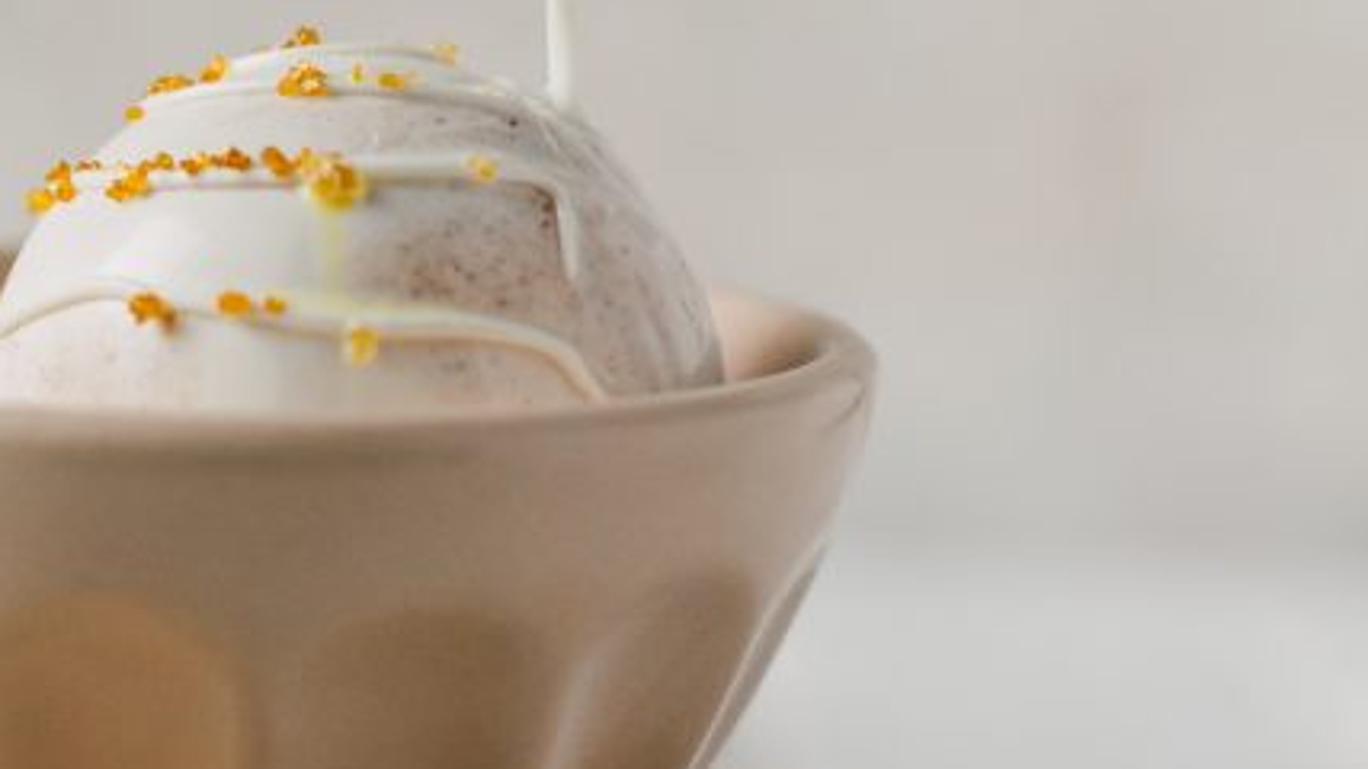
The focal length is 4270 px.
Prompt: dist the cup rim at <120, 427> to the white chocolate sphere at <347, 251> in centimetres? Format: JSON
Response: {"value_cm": 4}

